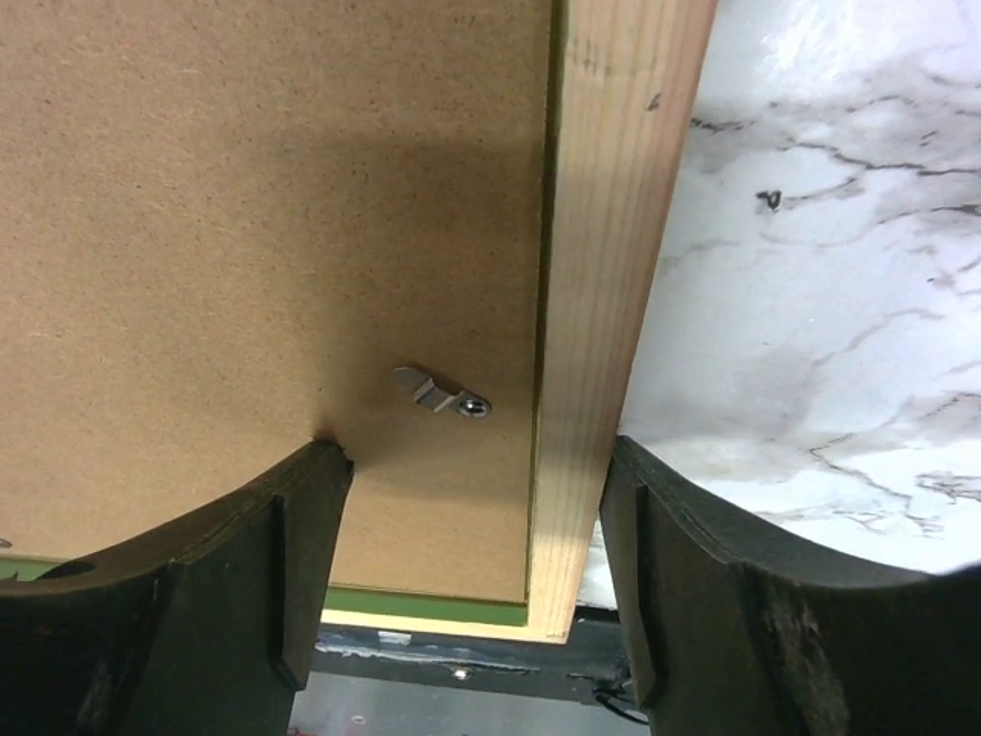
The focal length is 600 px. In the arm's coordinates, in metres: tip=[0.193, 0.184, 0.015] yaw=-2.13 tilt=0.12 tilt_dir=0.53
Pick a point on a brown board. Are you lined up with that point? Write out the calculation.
Brown board: at (270, 200)
Where the gripper would land: (470, 450)
Offset right in the picture ≈ -0.029 m
Offset up in the picture ≈ 0.070 m
Picture right, in the arm's axes = (cos(yaw), sin(yaw)) = (cos(-2.13), sin(-2.13)) = (-0.531, -0.848)
Picture up, in the arm's axes = (-sin(yaw), cos(yaw)) = (0.848, -0.531)
Move = offset right * picture right + offset up * picture up = -0.029 * (-0.531, -0.848) + 0.070 * (0.848, -0.531) = (0.075, -0.013) m
Target = tip + move = (0.193, 0.184) + (0.075, -0.013) = (0.268, 0.171) m
Length of the move = sqrt(0.075^2 + (-0.013)^2) = 0.076 m
Lined up (within 0.02 m)? 0.076 >= 0.02, so no
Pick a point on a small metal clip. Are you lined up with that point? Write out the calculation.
Small metal clip: at (431, 397)
Where the gripper would land: (470, 450)
Offset right in the picture ≈ -0.006 m
Offset up in the picture ≈ 0.025 m
Picture right, in the arm's axes = (cos(yaw), sin(yaw)) = (cos(-2.13), sin(-2.13)) = (-0.531, -0.848)
Picture up, in the arm's axes = (-sin(yaw), cos(yaw)) = (0.848, -0.531)
Move = offset right * picture right + offset up * picture up = -0.006 * (-0.531, -0.848) + 0.025 * (0.848, -0.531) = (0.024, -0.008) m
Target = tip + move = (0.193, 0.184) + (0.024, -0.008) = (0.217, 0.176) m
Length of the move = sqrt(0.024^2 + (-0.008)^2) = 0.025 m
Lined up (within 0.02 m)? 0.025 >= 0.02, so no
